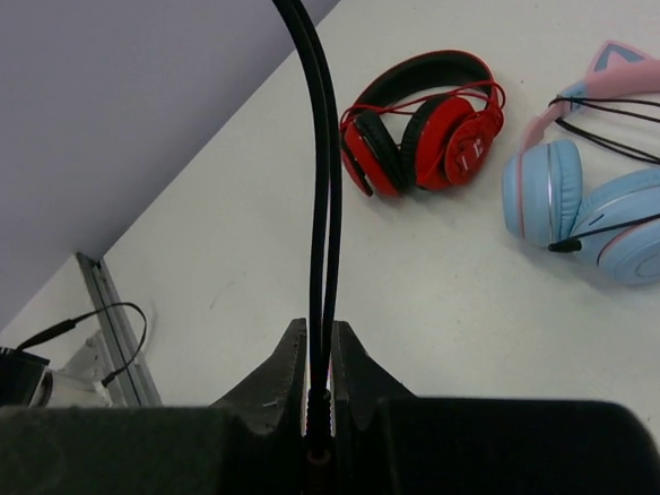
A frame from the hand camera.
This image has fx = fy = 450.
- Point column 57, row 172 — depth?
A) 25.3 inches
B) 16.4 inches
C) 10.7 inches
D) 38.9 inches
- A
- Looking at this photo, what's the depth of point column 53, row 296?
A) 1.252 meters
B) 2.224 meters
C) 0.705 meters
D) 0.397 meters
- C
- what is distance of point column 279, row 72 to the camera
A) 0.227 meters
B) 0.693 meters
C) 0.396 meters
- B
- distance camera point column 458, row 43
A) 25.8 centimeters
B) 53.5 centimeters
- B
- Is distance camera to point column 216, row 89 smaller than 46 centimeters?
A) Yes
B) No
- B
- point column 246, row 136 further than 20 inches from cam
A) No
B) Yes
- B
